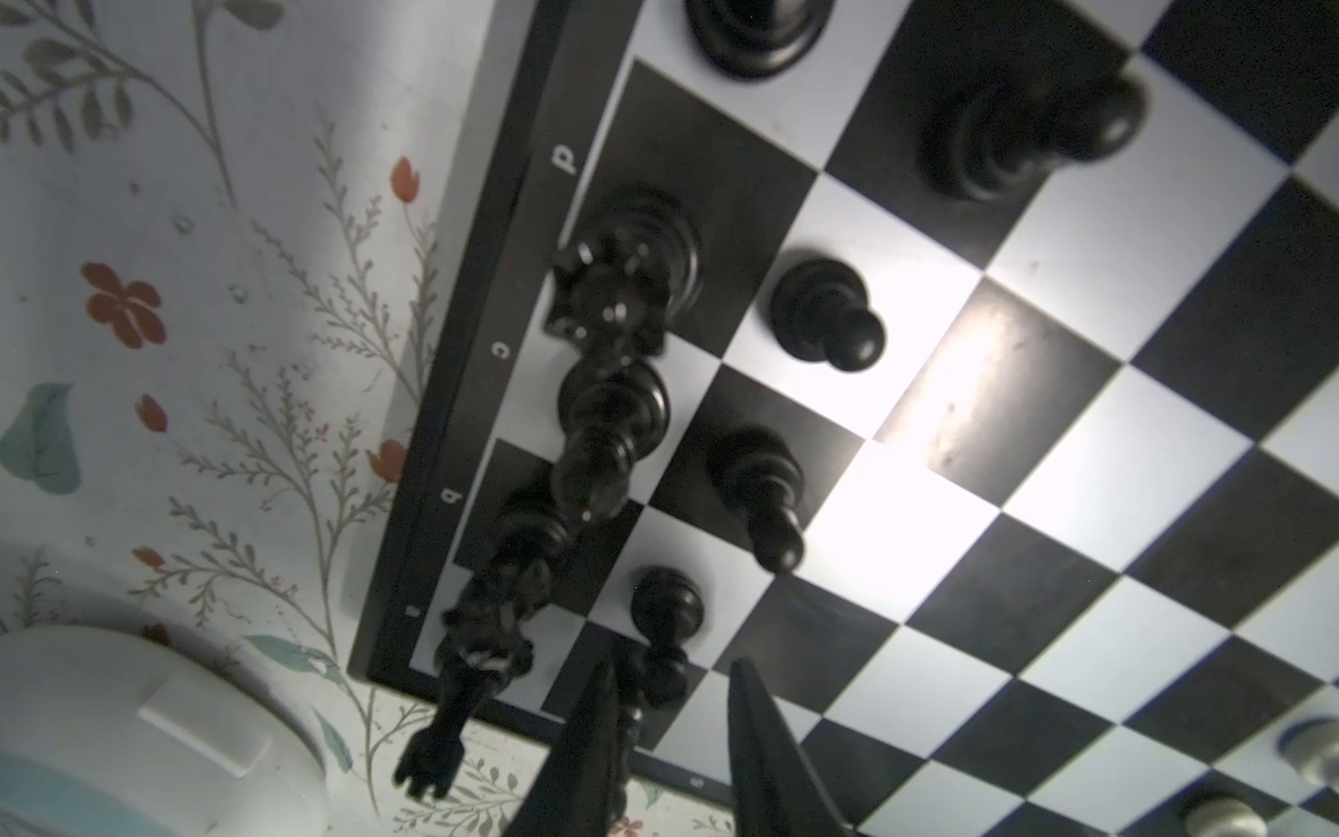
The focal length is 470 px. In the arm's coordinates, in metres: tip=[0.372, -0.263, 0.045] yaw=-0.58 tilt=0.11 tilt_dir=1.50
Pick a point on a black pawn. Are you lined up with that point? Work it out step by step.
Black pawn: pixel (816, 294)
Where the gripper would land: (667, 659)
Error right in the picture ~ 0.022 m
Error up in the picture ~ 0.072 m
Picture right, in the arm's axes = (cos(yaw), sin(yaw)) = (cos(-0.58), sin(-0.58)) = (0.836, -0.548)
Picture up, in the arm's axes = (-sin(yaw), cos(yaw)) = (0.548, 0.836)
Move = error right * picture right + error up * picture up = 0.022 * (0.836, -0.548) + 0.072 * (0.548, 0.836) = (0.058, 0.048) m
Target = tip + move = (0.372, -0.263) + (0.058, 0.048) = (0.430, -0.215) m
Length of the move = sqrt(0.058**2 + 0.048**2) = 0.075 m
Lined up (within 0.02 m)? 0.075 >= 0.02, so no
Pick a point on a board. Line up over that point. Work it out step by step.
Board: pixel (1043, 649)
Where the gripper would land: (667, 659)
Error right in the picture ~ 0.085 m
Error up in the picture ~ -0.003 m
Picture right, in the arm's axes = (cos(yaw), sin(yaw)) = (cos(-0.58), sin(-0.58)) = (0.836, -0.548)
Picture up, in the arm's axes = (-sin(yaw), cos(yaw)) = (0.548, 0.836)
Move = error right * picture right + error up * picture up = 0.085 * (0.836, -0.548) + (-0.003) * (0.548, 0.836) = (0.069, -0.049) m
Target = tip + move = (0.372, -0.263) + (0.069, -0.049) = (0.441, -0.312) m
Length of the move = sqrt(0.069**2 + (-0.049)**2) = 0.085 m
Lined up to begin with (within 0.02 m)? 0.085 >= 0.02, so no
